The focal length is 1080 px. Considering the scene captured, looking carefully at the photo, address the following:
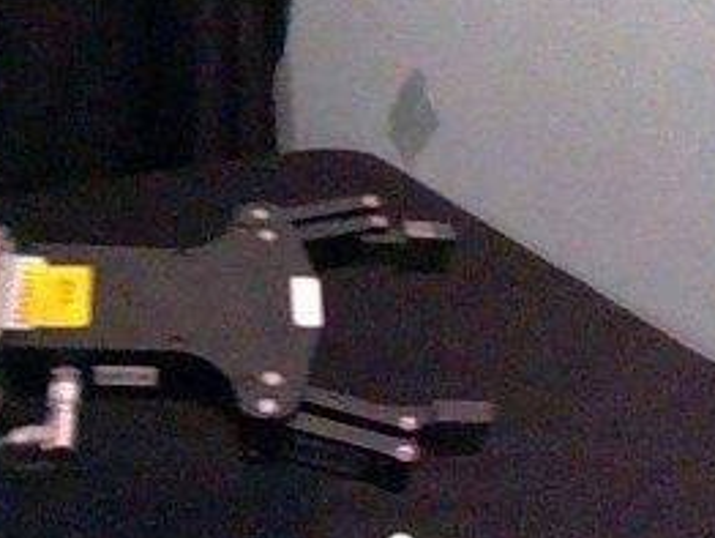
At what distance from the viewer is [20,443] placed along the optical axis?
30.7cm

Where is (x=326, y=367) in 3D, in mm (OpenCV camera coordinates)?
(-16, 51, 564)

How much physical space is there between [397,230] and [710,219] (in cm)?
25.0

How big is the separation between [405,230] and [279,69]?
635 millimetres

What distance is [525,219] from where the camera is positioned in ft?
2.29

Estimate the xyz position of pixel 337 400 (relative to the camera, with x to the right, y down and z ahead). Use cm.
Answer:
(-0.6, 3.8, 31.4)

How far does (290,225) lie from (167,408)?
197mm

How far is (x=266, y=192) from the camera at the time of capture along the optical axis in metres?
0.78

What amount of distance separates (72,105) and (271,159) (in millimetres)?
220

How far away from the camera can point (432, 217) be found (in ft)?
2.43

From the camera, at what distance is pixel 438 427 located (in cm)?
31.5

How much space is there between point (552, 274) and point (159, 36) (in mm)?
464

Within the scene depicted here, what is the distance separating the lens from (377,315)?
2.013 feet

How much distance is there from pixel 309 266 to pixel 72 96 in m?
0.65

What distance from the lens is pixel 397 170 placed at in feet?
2.69

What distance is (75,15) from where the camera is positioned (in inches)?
35.82

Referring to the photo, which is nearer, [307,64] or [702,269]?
[702,269]

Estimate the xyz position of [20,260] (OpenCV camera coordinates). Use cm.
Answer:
(-10.4, -0.3, 33.0)

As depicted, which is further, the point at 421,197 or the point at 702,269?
the point at 421,197

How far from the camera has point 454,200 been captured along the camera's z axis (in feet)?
2.51
